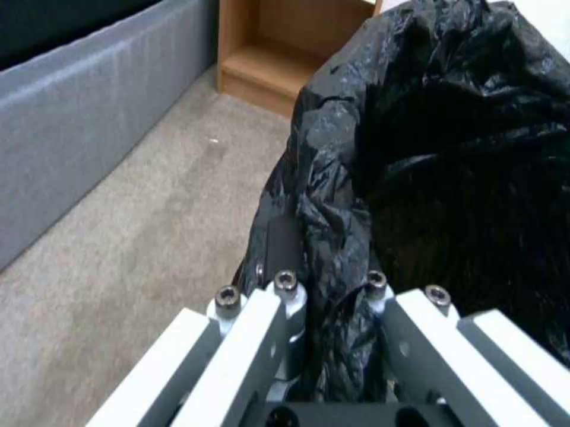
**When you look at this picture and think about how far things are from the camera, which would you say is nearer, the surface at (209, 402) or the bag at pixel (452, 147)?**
the surface at (209, 402)

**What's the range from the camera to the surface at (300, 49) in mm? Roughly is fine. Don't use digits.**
one thousand ten millimetres

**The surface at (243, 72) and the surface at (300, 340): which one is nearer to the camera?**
the surface at (300, 340)

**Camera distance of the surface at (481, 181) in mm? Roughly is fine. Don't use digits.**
two hundred three millimetres

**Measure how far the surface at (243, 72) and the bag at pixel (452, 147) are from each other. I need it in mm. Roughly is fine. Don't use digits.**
seven hundred eighteen millimetres

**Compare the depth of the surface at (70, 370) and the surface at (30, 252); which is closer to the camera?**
the surface at (70, 370)

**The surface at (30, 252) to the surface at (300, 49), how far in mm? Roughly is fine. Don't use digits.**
eight hundred sixty millimetres

